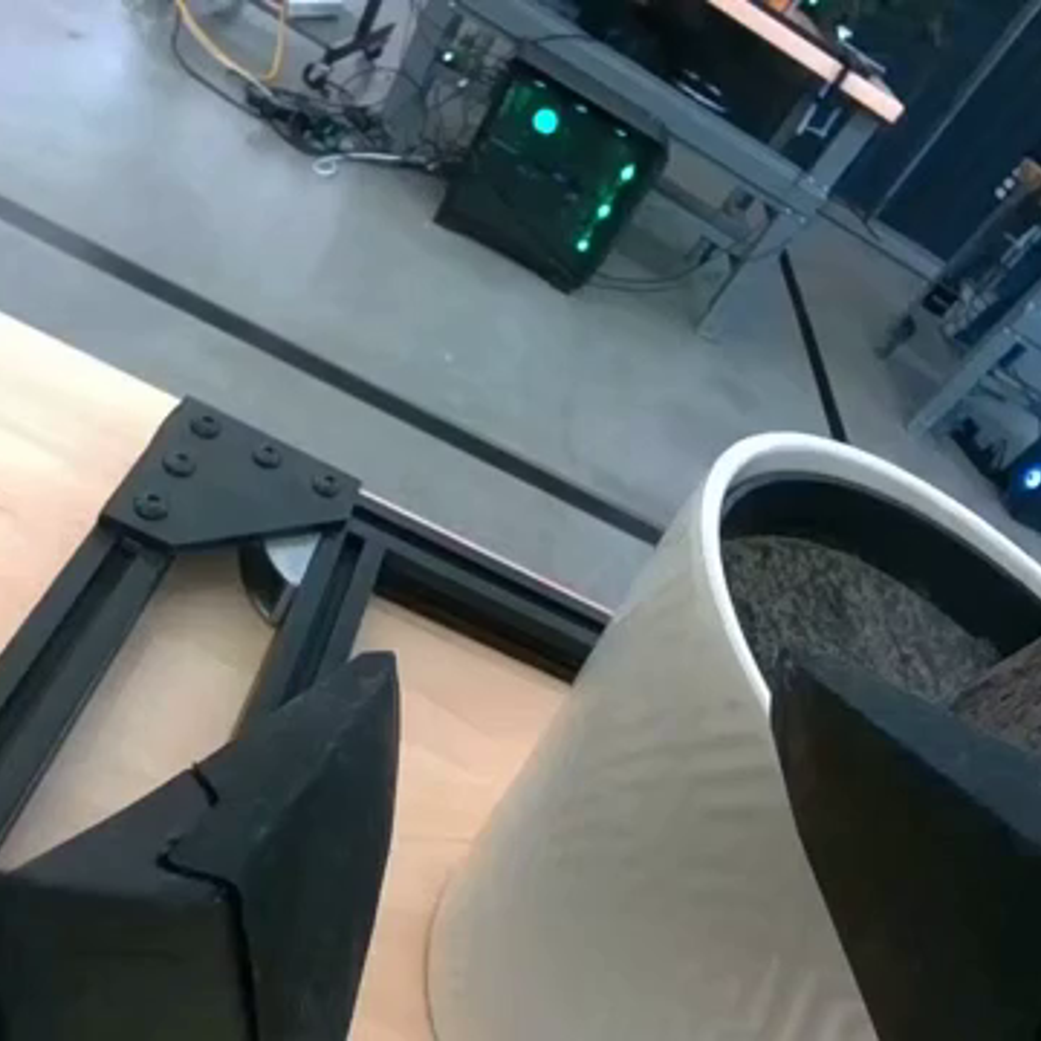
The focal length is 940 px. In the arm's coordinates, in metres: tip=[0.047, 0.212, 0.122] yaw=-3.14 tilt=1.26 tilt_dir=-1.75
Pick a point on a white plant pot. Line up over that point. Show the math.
White plant pot: pixel (727, 756)
Where the gripper would land: below the picture
Error right in the picture ≈ 0.030 m
Error up in the picture ≈ 0.007 m
Picture right, in the arm's axes = (cos(yaw), sin(yaw)) = (cos(-3.14), sin(-3.14)) = (-1.000, -0.002)
Picture up, in the arm's axes = (-sin(yaw), cos(yaw)) = (0.002, -1.000)
Move = error right * picture right + error up * picture up = 0.030 * (-1.000, -0.002) + 0.007 * (0.002, -1.000) = (-0.030, -0.007) m
Target = tip + move = (0.047, 0.212) + (-0.030, -0.007) = (0.017, 0.205) m
Distance to move = sqrt((-0.030)^2 + (-0.007)^2) = 0.031 m
Lined up before moving (within 0.02 m)? 0.031 >= 0.02, so no
